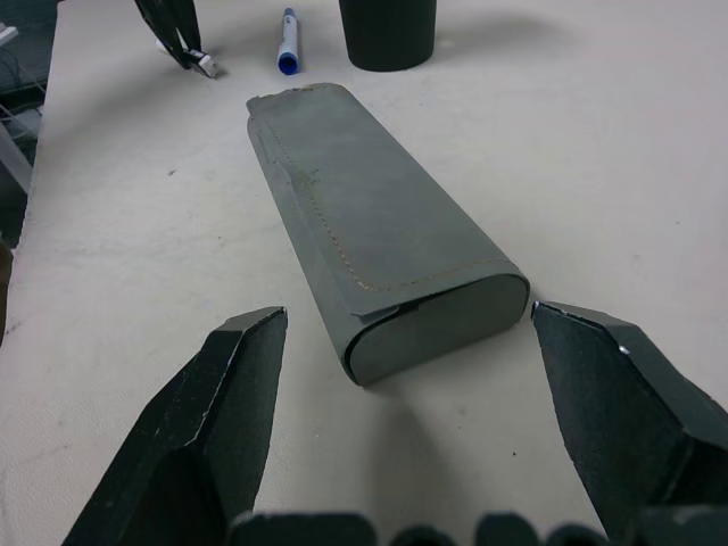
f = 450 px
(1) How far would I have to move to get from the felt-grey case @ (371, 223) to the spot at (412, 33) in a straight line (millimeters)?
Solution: It comes to 183 millimeters.
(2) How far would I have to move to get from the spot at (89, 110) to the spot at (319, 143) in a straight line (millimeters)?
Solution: It comes to 201 millimeters.
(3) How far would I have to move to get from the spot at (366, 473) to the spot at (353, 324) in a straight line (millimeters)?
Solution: It comes to 37 millimeters.
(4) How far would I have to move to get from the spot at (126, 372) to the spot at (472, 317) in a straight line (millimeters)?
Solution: It comes to 108 millimeters.
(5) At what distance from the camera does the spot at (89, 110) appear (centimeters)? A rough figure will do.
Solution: Its depth is about 28 centimeters.
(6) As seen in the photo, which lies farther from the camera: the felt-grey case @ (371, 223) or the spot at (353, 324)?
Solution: The felt-grey case @ (371, 223), it's more distant.
